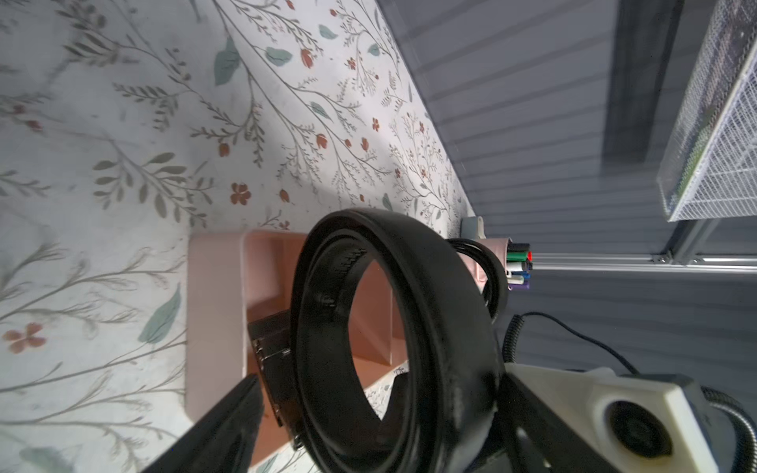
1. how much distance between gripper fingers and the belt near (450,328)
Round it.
3 centimetres away.
